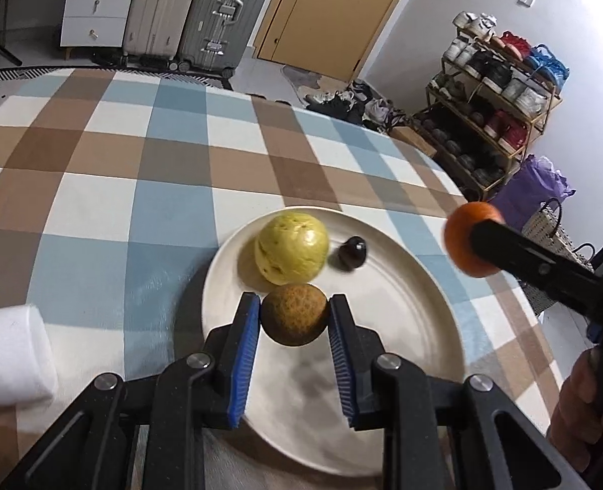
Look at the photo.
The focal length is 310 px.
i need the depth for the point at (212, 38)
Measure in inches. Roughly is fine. About 58 inches from the camera.
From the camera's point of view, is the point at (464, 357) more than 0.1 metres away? yes
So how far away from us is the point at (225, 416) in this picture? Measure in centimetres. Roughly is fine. About 7 centimetres.
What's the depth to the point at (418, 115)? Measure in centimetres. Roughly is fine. Somewhere near 202 centimetres.
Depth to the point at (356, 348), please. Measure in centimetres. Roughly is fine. It's roughly 9 centimetres from the lens.
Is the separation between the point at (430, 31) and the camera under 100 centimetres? no
